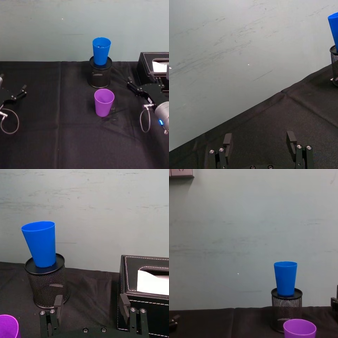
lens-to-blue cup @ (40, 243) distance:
25 cm
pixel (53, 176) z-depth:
59 cm
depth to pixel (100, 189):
58 cm
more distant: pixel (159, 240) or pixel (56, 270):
pixel (159, 240)
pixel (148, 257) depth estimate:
30 cm
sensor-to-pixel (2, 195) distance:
67 cm
